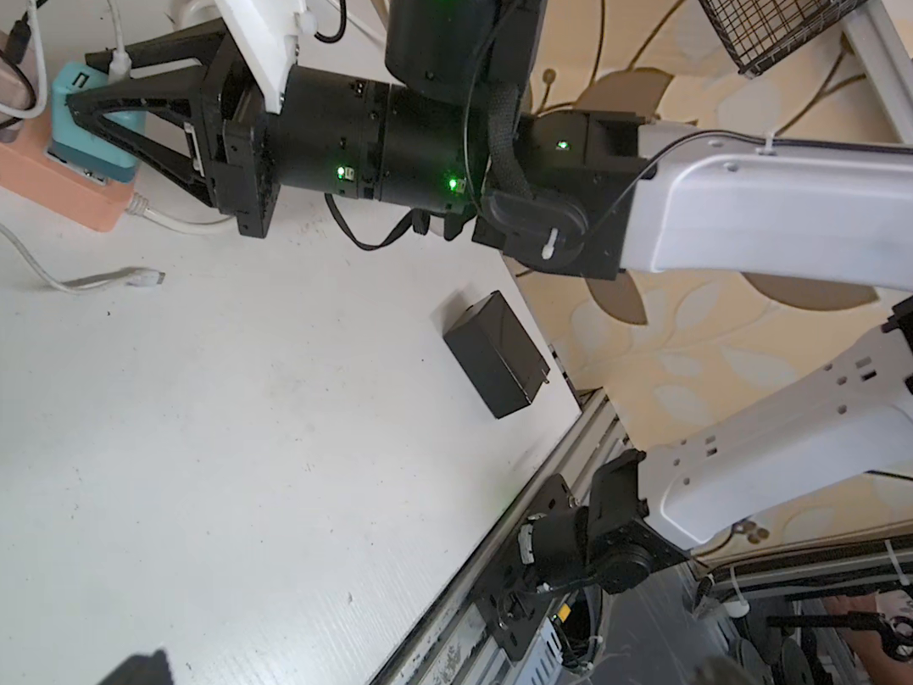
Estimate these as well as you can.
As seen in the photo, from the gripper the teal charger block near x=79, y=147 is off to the left.
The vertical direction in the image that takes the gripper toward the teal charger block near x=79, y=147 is up.
